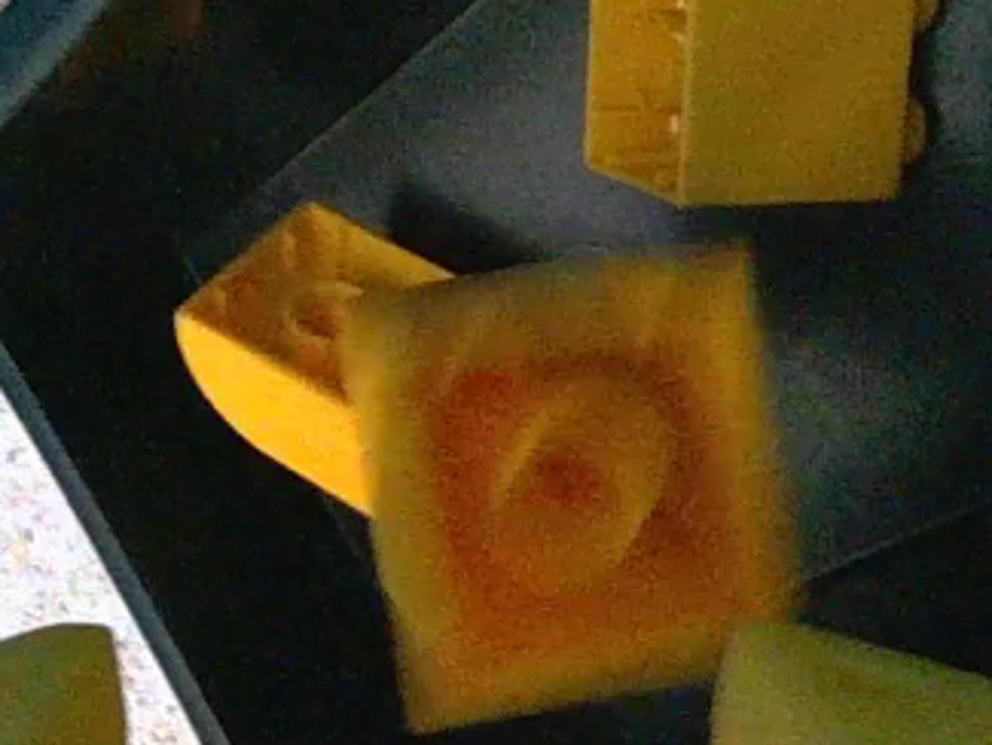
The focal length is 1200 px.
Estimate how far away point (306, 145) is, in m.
0.20
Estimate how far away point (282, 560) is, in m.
0.19
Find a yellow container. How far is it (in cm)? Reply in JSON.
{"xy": [257, 331], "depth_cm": 16.7}
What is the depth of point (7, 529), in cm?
26.8
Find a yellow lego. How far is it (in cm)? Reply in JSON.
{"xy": [746, 50], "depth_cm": 14.1}
